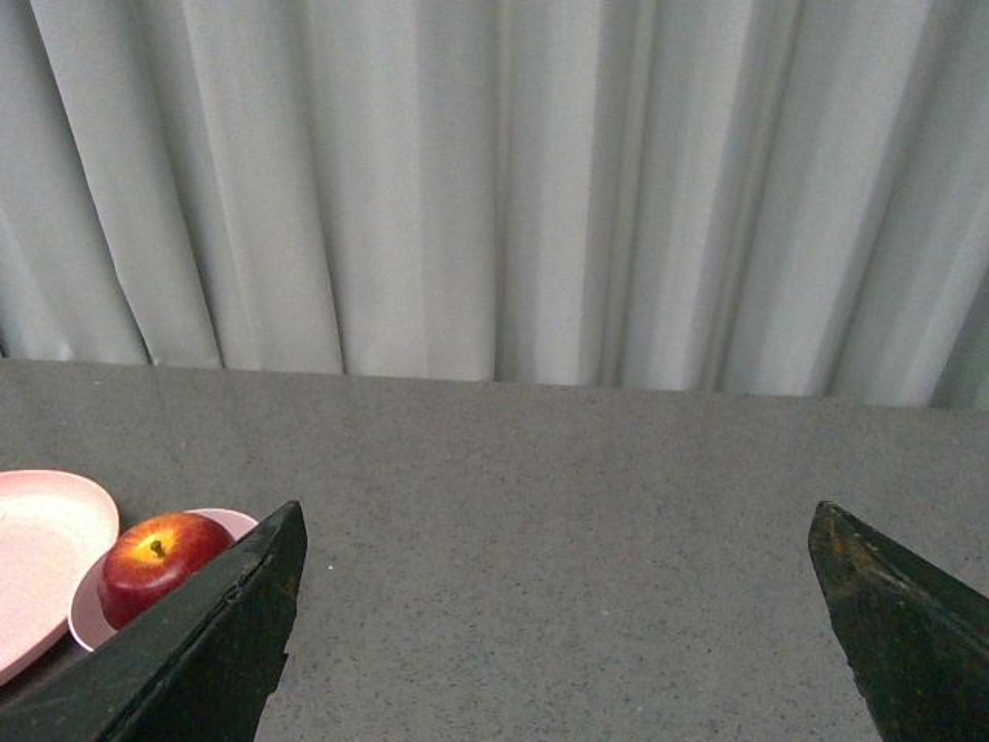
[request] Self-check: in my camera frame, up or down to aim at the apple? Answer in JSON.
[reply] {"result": "down"}
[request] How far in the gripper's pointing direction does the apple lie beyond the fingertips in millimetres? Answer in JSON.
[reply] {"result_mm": 187}
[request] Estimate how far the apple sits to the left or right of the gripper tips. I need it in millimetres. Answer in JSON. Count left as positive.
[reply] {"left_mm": 212}
